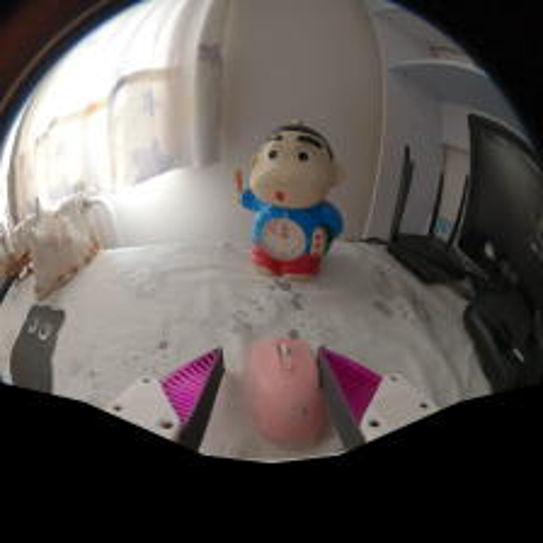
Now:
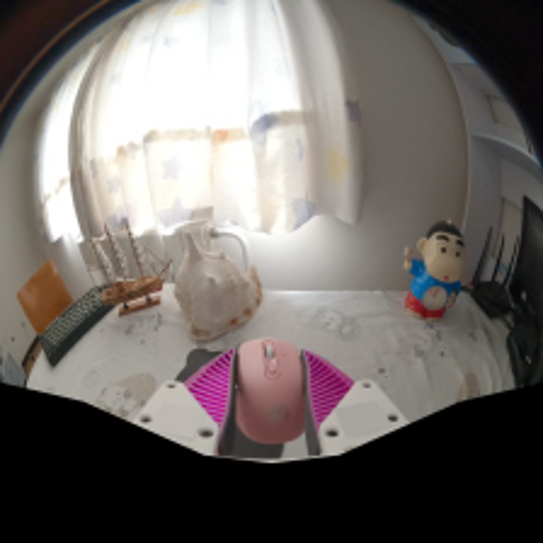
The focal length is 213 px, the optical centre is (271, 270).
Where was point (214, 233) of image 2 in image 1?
[87, 203]
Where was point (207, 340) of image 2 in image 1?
[42, 297]
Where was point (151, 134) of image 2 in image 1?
[53, 121]
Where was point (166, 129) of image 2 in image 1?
[63, 115]
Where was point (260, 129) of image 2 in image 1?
[113, 93]
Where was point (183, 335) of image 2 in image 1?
[33, 295]
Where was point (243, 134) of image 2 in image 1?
[106, 103]
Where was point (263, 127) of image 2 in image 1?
[115, 90]
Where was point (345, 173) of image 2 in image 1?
[192, 113]
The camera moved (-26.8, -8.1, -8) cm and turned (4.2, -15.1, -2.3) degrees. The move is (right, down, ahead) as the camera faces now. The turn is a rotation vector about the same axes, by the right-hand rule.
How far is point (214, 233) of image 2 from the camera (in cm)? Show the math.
Same point in image 1: (87, 203)
Lens distortion: too large to triangulate
Estimated depth ≈ 70.2 cm
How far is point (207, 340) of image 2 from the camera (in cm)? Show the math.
Same point in image 1: (42, 297)
Lens distortion: too large to triangulate
Estimated depth ≈ 39.9 cm
